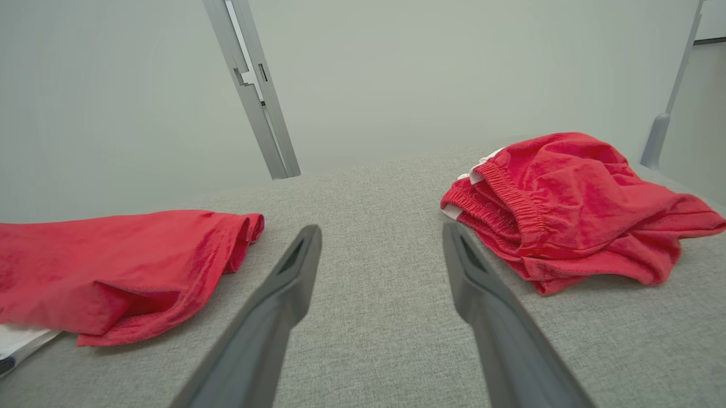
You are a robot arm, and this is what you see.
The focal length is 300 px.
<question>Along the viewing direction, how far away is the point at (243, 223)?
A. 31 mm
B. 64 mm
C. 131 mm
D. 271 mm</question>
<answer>D</answer>
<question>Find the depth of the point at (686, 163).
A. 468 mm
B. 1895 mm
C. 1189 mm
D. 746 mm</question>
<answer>D</answer>
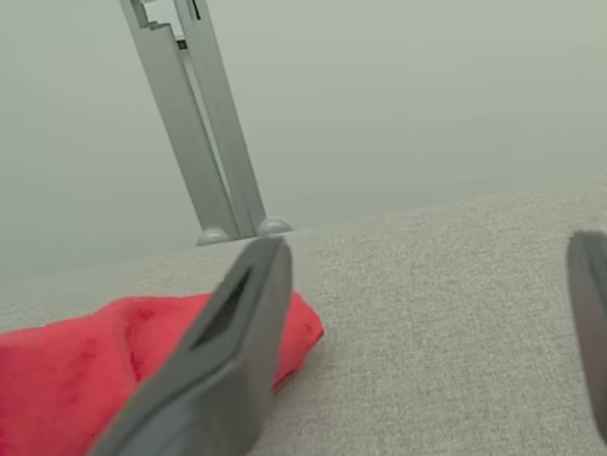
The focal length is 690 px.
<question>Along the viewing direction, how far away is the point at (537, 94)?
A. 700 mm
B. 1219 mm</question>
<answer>A</answer>
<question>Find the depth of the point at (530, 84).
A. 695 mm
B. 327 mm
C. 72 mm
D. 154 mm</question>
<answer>A</answer>
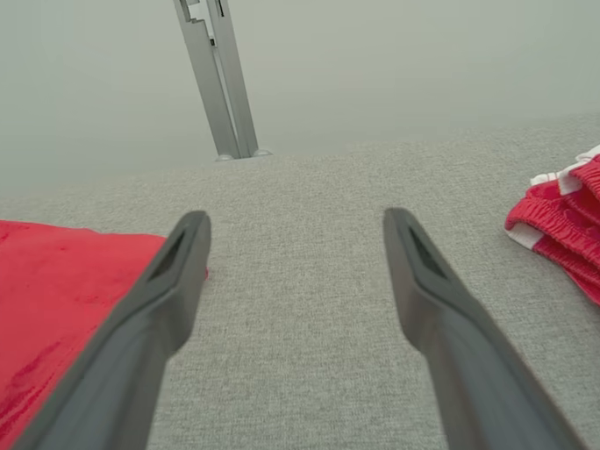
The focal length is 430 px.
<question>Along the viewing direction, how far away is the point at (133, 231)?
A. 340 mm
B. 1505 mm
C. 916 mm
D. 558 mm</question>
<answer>A</answer>
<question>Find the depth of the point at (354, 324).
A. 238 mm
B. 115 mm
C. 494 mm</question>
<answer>A</answer>
